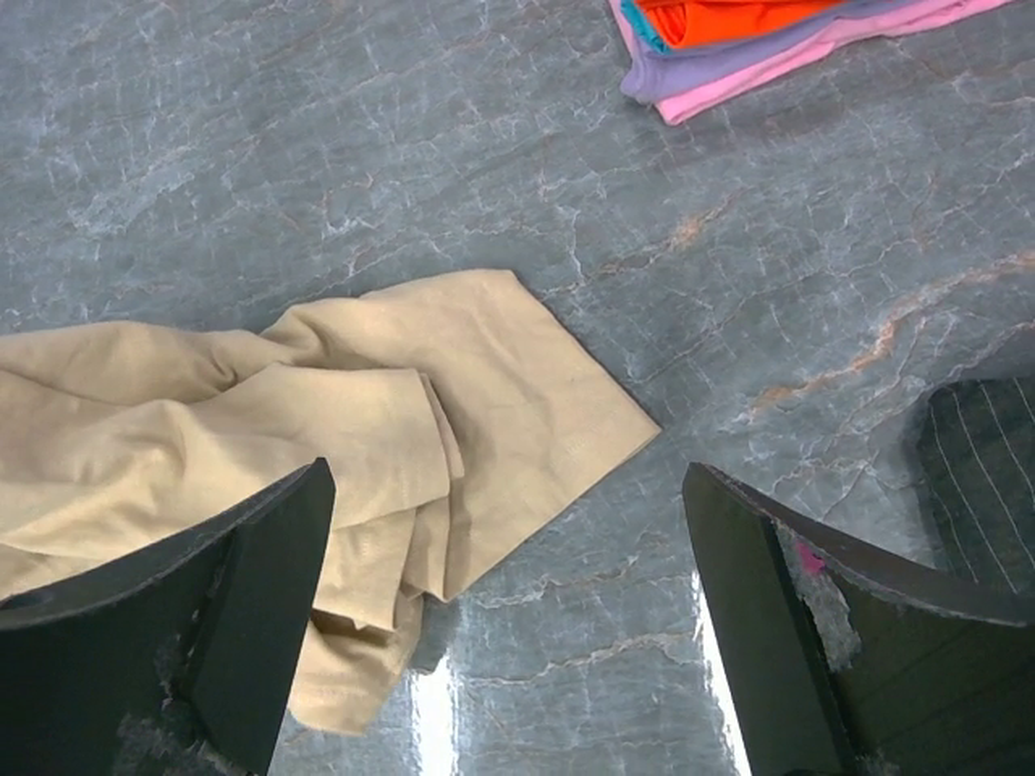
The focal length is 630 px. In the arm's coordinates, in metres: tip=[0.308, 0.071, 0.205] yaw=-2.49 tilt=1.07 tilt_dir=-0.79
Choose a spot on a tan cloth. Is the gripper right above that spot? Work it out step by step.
Tan cloth: pixel (461, 419)
Going straight down, the gripper lands at: (591, 494)
Error right in the image ≈ -0.066 m
Error up in the image ≈ 0.040 m
Image right, in the arm's axes = (cos(yaw), sin(yaw)) = (cos(-2.49), sin(-2.49)) = (-0.795, -0.606)
Image up, in the arm's axes = (-sin(yaw), cos(yaw)) = (0.606, -0.795)
Move = error right × image right + error up × image up = -0.066 × (-0.795, -0.606) + 0.040 × (0.606, -0.795) = (0.077, 0.008) m
Goal = tip + move = (0.308, 0.071) + (0.077, 0.008) = (0.385, 0.079) m
Distance to move = √(0.077² + 0.008²) = 0.077 m
Lined up (within 0.02 m)? 0.077 ≥ 0.02, so no
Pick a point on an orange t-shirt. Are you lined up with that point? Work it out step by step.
Orange t-shirt: pixel (684, 23)
Going straight down, the gripper lands at: (591, 494)
Error right in the image ≈ 0.058 m
Error up in the image ≈ 0.219 m
Image right, in the arm's axes = (cos(yaw), sin(yaw)) = (cos(-2.49), sin(-2.49)) = (-0.795, -0.606)
Image up, in the arm's axes = (-sin(yaw), cos(yaw)) = (0.606, -0.795)
Move = error right × image right + error up × image up = 0.058 × (-0.795, -0.606) + 0.219 × (0.606, -0.795) = (0.087, -0.209) m
Goal = tip + move = (0.308, 0.071) + (0.087, -0.209) = (0.395, -0.138) m
Distance to move = √(0.087² + (-0.209)²) = 0.226 m
Lined up (within 0.02 m)? 0.226 ≥ 0.02, so no
